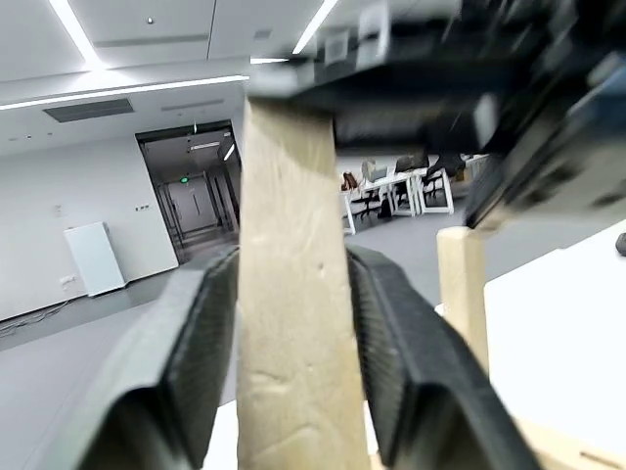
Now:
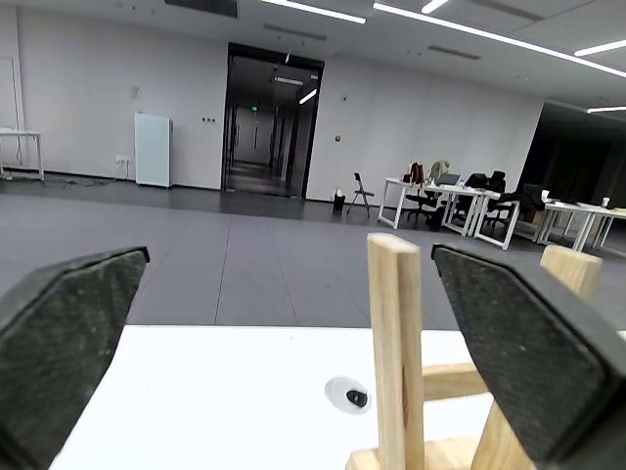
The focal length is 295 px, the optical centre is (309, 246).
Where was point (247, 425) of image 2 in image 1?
out of view
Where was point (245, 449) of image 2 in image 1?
out of view
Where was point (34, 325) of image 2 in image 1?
on the gripper
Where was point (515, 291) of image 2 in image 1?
on the gripper
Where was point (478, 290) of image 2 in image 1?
on the gripper
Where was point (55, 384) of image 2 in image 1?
on the gripper
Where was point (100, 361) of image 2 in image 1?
on the gripper
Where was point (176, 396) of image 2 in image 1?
out of view
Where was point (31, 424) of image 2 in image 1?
on the gripper
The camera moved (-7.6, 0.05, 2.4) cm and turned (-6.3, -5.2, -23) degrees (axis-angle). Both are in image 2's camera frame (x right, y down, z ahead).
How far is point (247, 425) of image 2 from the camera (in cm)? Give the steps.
In image 1: out of view, so can't triangulate
Estimated depth ~ 32.9 cm
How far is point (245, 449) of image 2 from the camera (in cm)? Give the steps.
In image 1: out of view, so can't triangulate
Estimated depth ~ 30.2 cm
